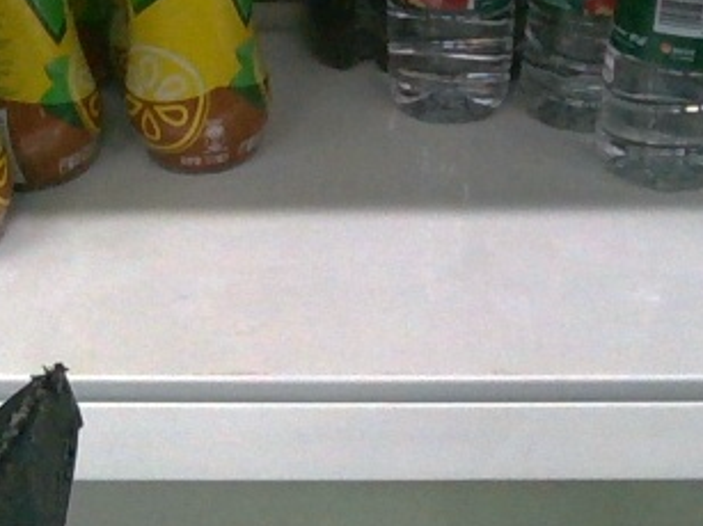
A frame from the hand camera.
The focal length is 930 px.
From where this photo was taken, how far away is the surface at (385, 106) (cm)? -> about 49 cm
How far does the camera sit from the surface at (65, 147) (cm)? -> about 41 cm
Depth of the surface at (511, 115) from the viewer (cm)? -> about 48 cm
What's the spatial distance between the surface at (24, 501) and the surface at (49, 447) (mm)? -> about 7 mm
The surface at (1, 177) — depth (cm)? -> about 37 cm
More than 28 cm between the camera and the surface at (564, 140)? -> yes
